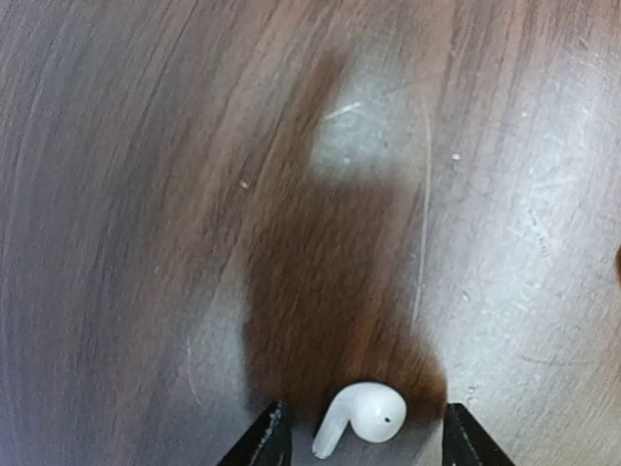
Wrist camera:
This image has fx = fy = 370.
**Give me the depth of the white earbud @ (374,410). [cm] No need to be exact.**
9 centimeters

